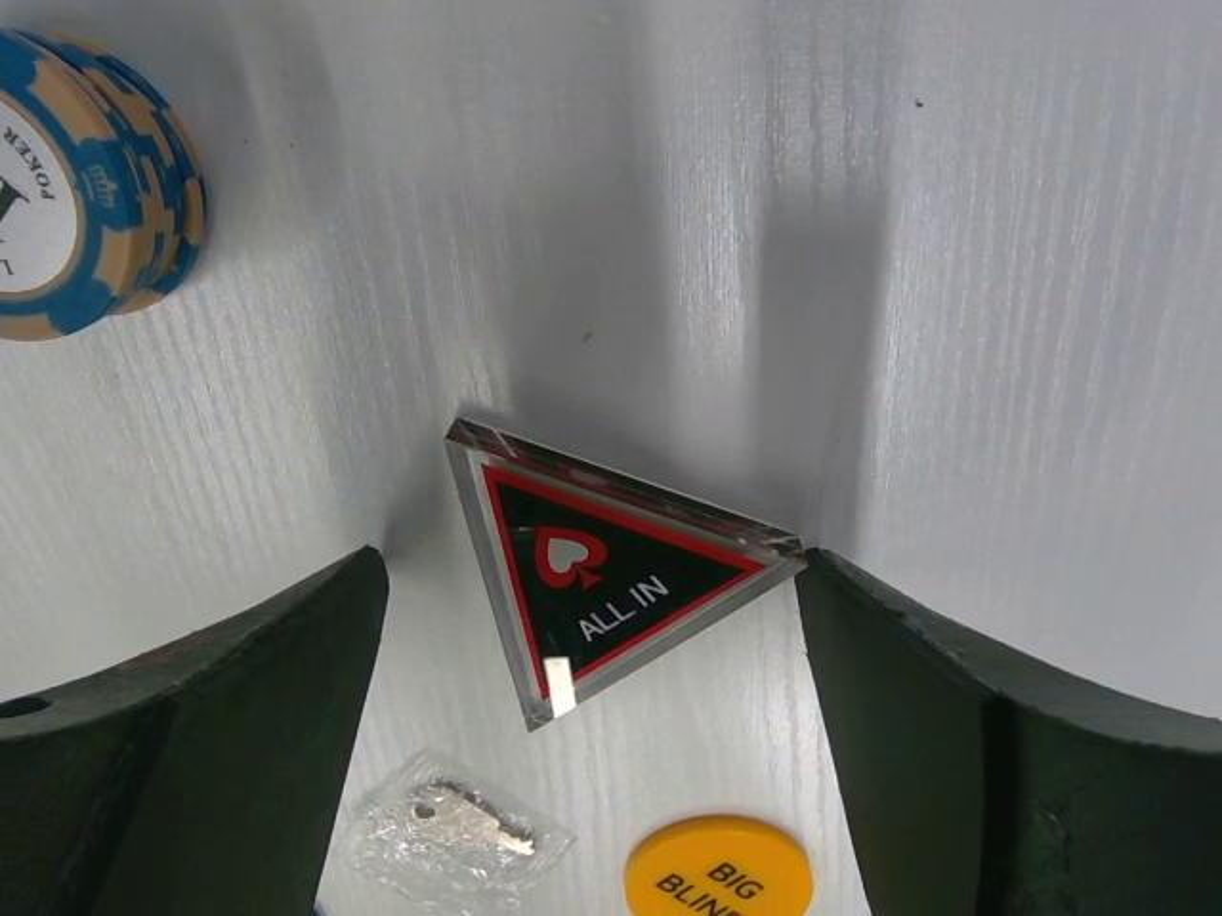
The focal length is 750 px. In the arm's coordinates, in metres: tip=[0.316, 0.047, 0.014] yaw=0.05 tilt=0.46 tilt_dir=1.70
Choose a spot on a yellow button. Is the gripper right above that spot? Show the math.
Yellow button: pixel (711, 867)
Spot straight below the gripper: (592, 565)
Gap right in the picture ≈ 0.031 m
Gap up in the picture ≈ -0.091 m
Picture right, in the arm's axes = (cos(yaw), sin(yaw)) = (cos(0.05), sin(0.05)) = (0.999, 0.050)
Picture up, in the arm's axes = (-sin(yaw), cos(yaw)) = (-0.050, 0.999)
Move = gap right · picture right + gap up · picture up = 0.031 · (0.999, 0.050) + (-0.091) · (-0.050, 0.999) = (0.036, -0.089) m
Target = tip + move = (0.316, 0.047) + (0.036, -0.089) = (0.352, -0.042) m
Length of the move = √(0.036² + (-0.089)²) = 0.096 m
Lined up (within 0.02 m)? 0.096 ≥ 0.02, so no
